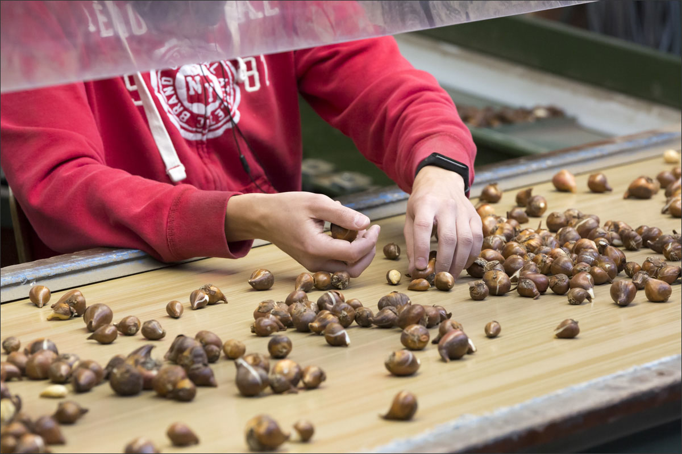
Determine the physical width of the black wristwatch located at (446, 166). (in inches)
0.6
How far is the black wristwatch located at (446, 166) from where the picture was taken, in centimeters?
163.1
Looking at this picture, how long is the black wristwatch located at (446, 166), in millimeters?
62
